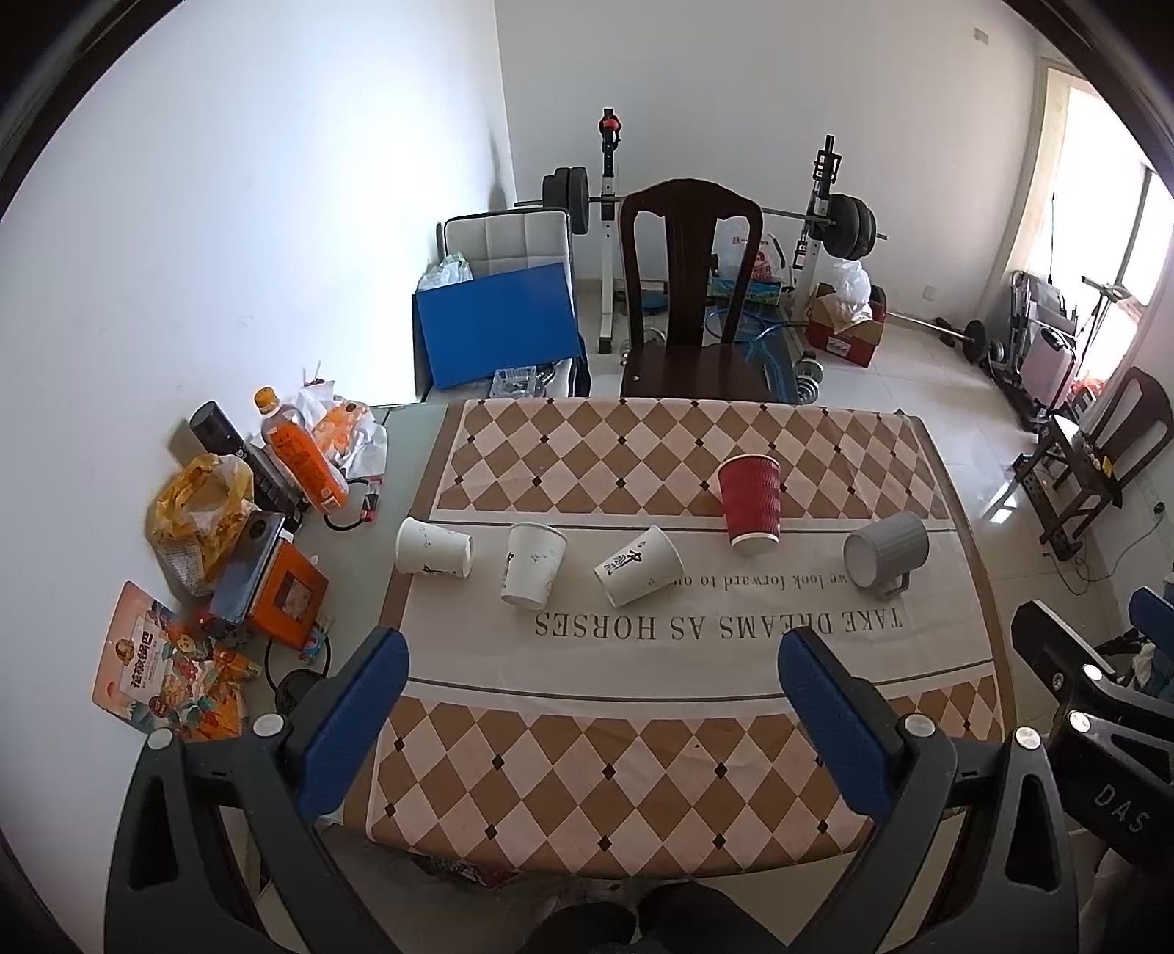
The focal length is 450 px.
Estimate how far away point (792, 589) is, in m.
0.535
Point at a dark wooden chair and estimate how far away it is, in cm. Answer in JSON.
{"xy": [690, 293], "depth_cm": 125.5}
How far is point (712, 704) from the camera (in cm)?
45.7
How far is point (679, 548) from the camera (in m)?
0.581
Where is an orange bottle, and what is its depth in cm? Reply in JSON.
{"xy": [296, 448], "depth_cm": 51.9}
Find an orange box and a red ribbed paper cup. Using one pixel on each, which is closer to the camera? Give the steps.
Orange box: pixel (287, 591), depth ≈ 47.6 cm
Red ribbed paper cup: pixel (751, 503), depth ≈ 53.8 cm
Depths: 47.6 < 53.8
Answer: orange box
